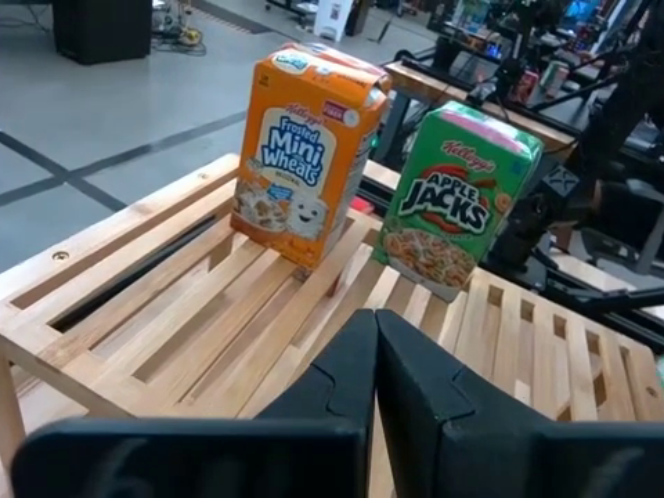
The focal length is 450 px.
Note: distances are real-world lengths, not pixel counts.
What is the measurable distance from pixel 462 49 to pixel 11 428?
2.108 m

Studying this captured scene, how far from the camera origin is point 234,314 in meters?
0.266

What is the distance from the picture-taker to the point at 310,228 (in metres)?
0.300

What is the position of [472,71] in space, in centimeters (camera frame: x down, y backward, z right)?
(-79.5, -199.4, 62.9)

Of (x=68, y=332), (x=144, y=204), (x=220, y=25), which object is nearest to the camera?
(x=68, y=332)

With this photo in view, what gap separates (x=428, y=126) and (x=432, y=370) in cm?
23.7

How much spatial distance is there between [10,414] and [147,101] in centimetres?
285.5

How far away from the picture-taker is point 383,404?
0.090 meters

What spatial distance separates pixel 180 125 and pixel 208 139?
19.4 centimetres

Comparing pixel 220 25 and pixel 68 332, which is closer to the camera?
pixel 68 332

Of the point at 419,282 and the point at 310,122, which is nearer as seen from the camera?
the point at 310,122

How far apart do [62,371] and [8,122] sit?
2.573 m

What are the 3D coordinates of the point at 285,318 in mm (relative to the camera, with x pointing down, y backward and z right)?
(43, -275, -28)

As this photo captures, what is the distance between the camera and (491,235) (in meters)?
0.295

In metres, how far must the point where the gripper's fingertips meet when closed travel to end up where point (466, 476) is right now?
0.058

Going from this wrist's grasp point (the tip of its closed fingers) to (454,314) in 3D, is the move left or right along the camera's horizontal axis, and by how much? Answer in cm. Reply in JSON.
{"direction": "right", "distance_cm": 7.6}

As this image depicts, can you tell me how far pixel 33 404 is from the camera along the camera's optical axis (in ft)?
1.176

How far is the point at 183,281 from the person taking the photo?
29.3 centimetres

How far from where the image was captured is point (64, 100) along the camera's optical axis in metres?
2.519

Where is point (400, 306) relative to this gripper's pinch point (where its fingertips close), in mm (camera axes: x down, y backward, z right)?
(20, -202, 36)

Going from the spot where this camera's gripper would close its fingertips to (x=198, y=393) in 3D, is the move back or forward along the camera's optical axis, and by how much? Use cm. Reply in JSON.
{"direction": "forward", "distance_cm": 11.6}

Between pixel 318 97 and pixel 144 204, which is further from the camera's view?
pixel 144 204

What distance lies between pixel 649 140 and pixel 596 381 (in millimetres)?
1678

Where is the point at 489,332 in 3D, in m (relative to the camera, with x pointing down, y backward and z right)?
(0.060, -0.316, 0.112)

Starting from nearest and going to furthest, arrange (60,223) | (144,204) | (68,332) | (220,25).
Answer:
(68,332)
(144,204)
(60,223)
(220,25)

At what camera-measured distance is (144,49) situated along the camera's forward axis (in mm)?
3290

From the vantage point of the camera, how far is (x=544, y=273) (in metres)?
0.691
